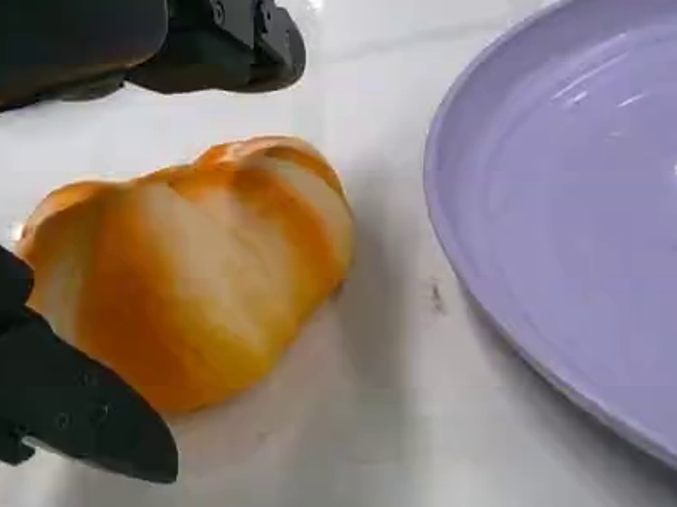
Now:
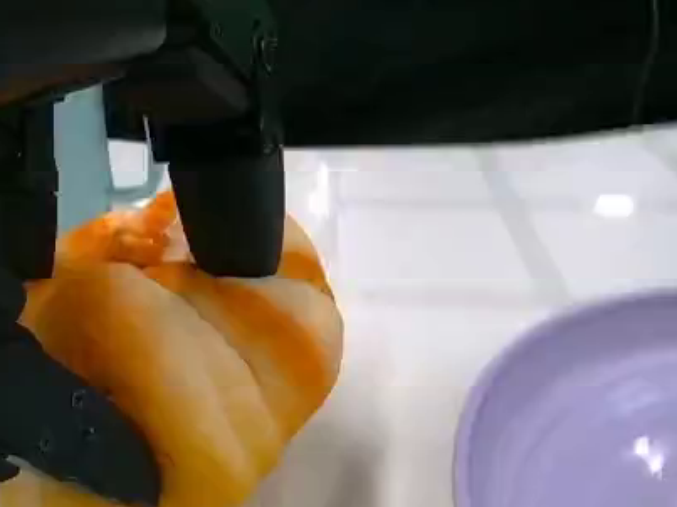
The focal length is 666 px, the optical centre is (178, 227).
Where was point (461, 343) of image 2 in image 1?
[448, 71]
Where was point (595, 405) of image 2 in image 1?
[567, 89]
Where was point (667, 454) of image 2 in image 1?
[631, 114]
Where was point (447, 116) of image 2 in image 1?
out of view
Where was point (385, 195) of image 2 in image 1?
out of view
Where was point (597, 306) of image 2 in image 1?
[562, 0]
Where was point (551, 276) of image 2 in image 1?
out of view
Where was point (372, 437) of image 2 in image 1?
[375, 165]
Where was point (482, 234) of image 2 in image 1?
out of view
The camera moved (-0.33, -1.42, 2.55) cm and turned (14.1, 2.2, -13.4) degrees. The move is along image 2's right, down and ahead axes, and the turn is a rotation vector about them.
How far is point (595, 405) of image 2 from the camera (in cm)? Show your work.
In image 1: (567, 89)
Lens distortion: too large to triangulate
Depth ≈ 18.1 cm
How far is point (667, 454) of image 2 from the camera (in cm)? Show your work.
In image 1: (631, 114)
Lens distortion: too large to triangulate
Depth ≈ 17.0 cm
